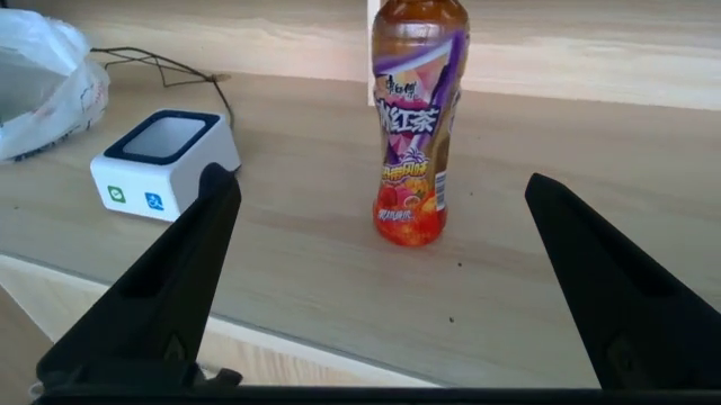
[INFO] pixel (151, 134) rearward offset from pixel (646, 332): 31cm
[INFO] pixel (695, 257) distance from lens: 30cm
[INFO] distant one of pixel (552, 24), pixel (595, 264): Pixel (552, 24)
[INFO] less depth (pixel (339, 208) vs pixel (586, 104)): Pixel (339, 208)
